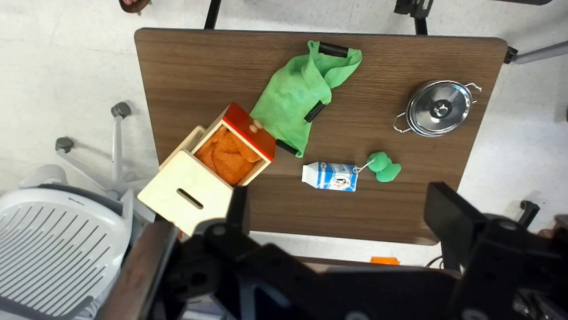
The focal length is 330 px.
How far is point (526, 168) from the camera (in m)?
1.386
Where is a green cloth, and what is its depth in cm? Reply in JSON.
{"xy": [316, 71], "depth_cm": 52.4}
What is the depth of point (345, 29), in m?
1.167
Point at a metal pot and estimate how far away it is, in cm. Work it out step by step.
Location: (440, 103)
Edges: (416, 91), (459, 125)
Span in the image = √((459 - 416)² + (125 - 91)²) = 55 px
True span ≈ 9.6 cm
Depth = focal length · true span / span in the image = 330 · 9.6 / 55 = 57.6 cm
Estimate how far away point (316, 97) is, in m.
0.581
